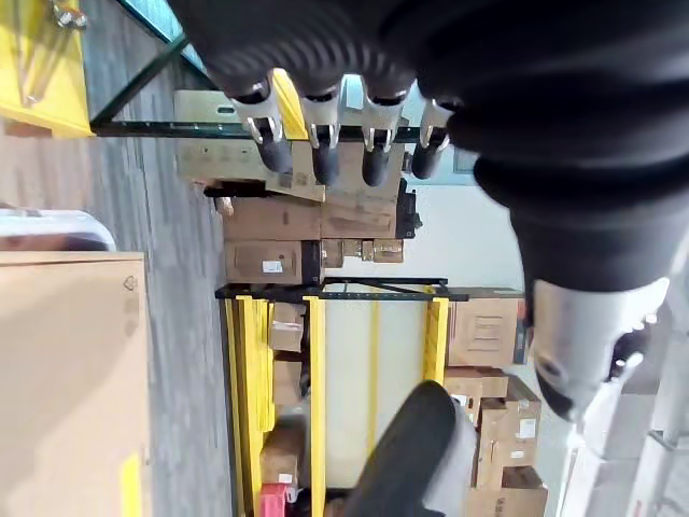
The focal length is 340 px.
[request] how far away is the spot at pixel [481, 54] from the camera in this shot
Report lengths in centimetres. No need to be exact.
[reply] 5
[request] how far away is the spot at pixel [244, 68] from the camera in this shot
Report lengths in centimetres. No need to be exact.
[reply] 8
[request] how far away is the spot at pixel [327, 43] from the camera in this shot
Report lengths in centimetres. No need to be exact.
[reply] 7
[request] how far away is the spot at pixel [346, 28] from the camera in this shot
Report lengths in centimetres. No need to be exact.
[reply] 6
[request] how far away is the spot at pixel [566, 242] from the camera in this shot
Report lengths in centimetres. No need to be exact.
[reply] 7
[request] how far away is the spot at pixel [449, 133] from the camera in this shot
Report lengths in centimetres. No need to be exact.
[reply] 7
